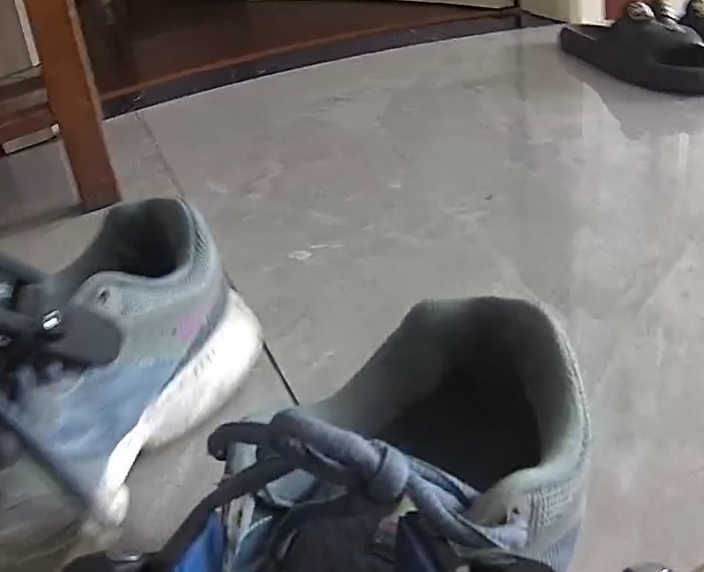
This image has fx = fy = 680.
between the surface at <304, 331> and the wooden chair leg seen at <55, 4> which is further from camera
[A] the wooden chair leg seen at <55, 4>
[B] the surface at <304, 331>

A

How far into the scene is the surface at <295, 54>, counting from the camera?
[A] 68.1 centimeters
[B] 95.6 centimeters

B

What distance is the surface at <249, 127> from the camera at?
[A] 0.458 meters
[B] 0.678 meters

B

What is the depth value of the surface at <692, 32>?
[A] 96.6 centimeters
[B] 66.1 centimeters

B

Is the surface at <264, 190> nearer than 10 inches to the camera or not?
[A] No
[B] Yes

A

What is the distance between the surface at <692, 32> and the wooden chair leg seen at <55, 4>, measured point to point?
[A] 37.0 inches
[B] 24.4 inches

B

